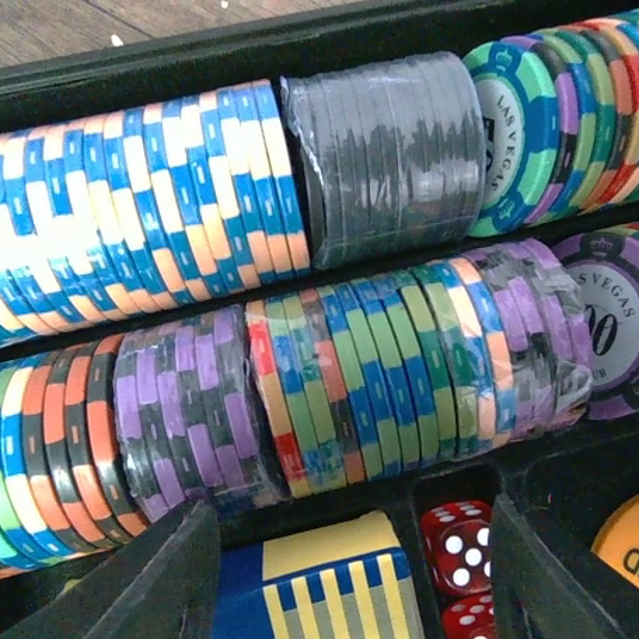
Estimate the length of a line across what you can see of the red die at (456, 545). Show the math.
Actual size ≈ 1.9 cm
Edges: (456, 502), (456, 594)
Size in the image = 594 − 502 = 92 px
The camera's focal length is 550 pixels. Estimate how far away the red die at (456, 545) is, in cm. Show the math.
Distance = focal length × actual size ÷ size in the image = 550 × 1.9 ÷ 92 = 11.4 cm
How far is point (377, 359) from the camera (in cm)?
9.3
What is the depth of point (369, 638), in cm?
9.2
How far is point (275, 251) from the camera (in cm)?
10.1
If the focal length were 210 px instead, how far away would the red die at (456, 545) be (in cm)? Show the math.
Distance = focal length × actual size ÷ size in the image = 210 × 1.9 ÷ 92 = 4.3 cm
